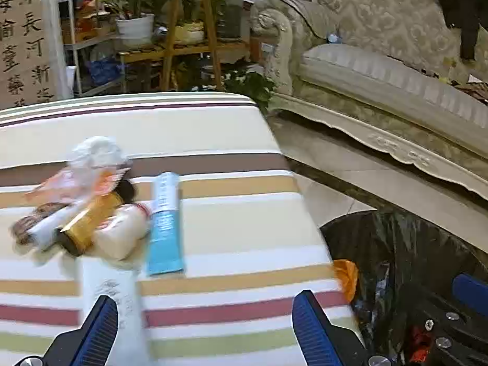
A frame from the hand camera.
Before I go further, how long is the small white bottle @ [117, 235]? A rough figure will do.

Approximately 4 centimetres

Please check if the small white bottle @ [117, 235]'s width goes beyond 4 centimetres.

No

